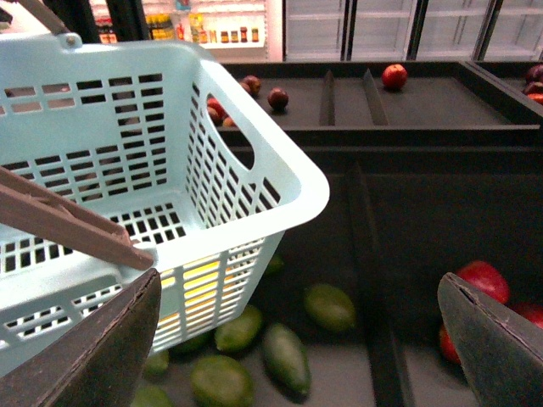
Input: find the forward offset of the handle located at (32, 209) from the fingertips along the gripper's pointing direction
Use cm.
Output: about 3.6 centimeters
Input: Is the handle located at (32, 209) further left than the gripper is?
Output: yes
